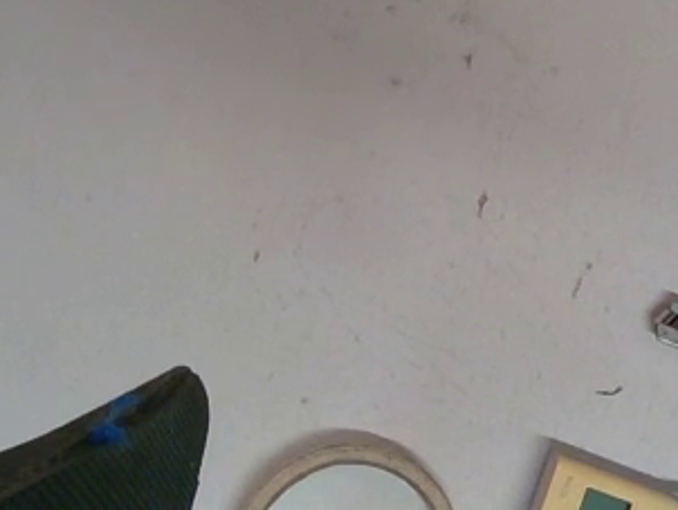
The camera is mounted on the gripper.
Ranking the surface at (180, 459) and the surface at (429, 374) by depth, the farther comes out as the surface at (429, 374).
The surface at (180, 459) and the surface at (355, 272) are 22.7 cm apart.
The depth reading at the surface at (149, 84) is 36.2 cm.
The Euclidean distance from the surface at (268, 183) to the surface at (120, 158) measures 5.6 cm.
